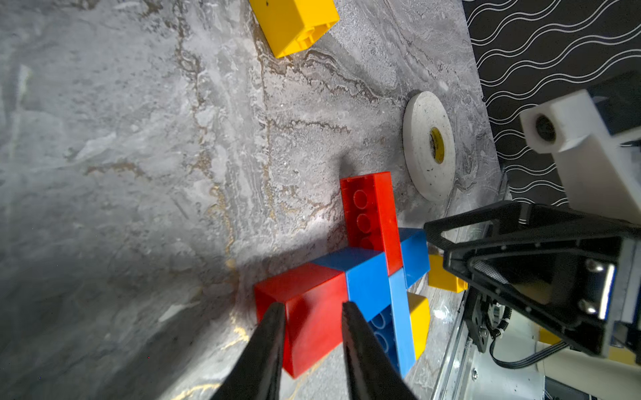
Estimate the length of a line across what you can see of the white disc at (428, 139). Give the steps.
Physical size ≈ 11.7 cm
Endpoints: (424, 91), (433, 200)
Size in pixels = sqrt((433 - 424)^2 + (200 - 91)^2) = 109 px
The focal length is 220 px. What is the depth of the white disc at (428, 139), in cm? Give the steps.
Depth = focal length * physical size / size in pixels = 220 * 11.7 / 109 = 23.6 cm
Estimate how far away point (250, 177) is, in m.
0.124
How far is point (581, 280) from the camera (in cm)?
12.5
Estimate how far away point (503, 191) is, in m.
0.508
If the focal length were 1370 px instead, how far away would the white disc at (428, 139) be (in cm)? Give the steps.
Depth = focal length * physical size / size in pixels = 1370 * 11.7 / 109 = 147.1 cm
